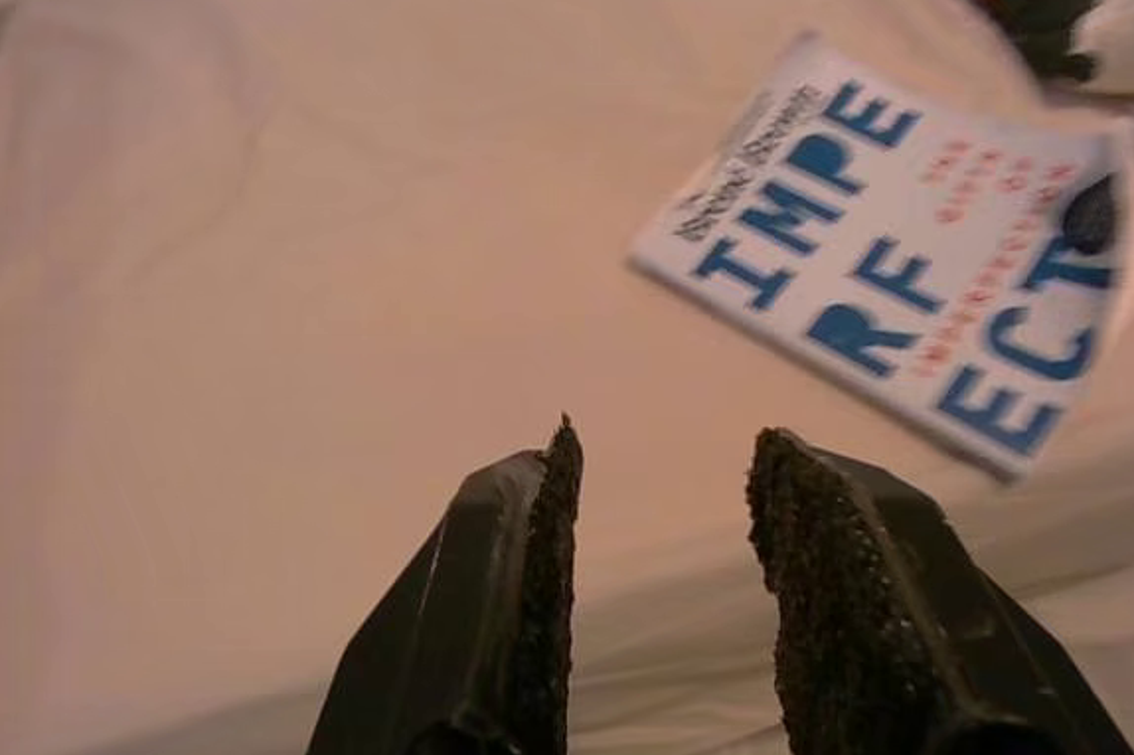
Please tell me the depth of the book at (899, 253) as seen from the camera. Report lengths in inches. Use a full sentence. Measured from the camera, the book at (899, 253) is 14.4 inches away.
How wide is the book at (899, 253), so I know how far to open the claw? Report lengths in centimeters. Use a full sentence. The book at (899, 253) has a width of 19.6 centimeters.
